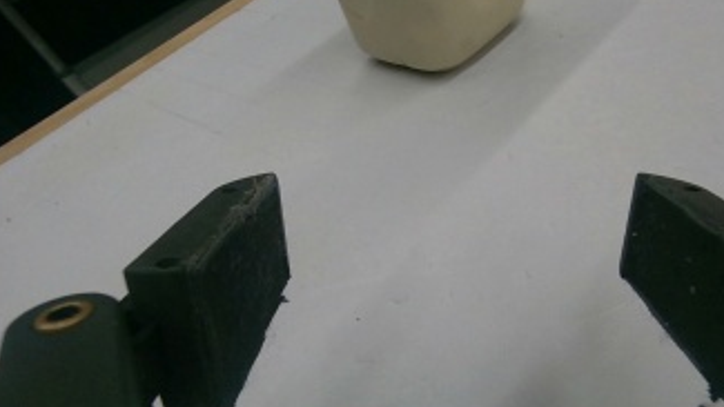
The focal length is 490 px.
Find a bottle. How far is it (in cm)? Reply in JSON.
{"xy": [424, 14], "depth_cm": 22.6}
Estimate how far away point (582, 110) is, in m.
0.210
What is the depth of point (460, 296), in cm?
16.2
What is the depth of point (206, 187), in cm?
24.4
